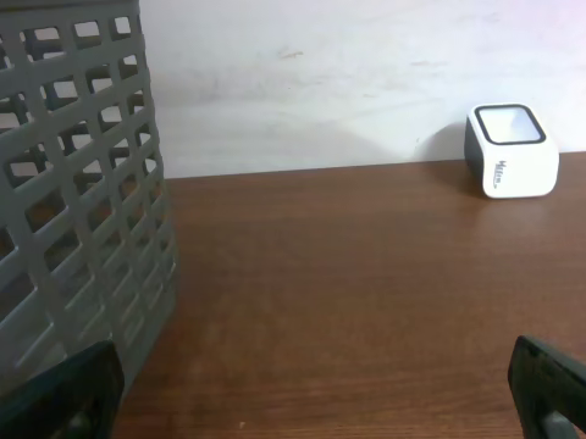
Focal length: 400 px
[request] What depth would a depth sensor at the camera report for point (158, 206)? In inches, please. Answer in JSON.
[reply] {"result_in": 12.3}
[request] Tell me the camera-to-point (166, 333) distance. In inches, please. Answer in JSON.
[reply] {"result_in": 13.7}
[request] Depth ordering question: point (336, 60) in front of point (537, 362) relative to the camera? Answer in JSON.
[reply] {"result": false}
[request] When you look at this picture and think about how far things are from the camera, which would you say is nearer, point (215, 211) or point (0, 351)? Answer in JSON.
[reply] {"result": "point (0, 351)"}
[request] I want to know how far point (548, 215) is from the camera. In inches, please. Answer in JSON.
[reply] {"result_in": 17.5}
